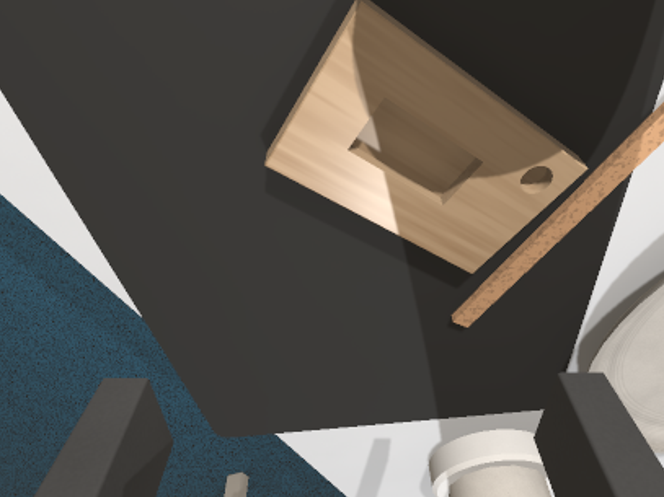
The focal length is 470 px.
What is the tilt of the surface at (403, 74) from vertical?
About 90°.

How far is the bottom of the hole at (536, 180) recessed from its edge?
About 0.6 cm.

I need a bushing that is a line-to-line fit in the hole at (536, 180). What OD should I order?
About 1.2 cm.

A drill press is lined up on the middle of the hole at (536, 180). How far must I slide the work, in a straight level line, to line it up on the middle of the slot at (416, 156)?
About 4.7 cm.

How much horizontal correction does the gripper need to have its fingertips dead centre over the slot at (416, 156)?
About 2.8 cm.

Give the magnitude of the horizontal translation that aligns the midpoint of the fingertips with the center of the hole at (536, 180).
About 7.1 cm.

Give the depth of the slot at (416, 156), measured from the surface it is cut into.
About 0.6 cm.

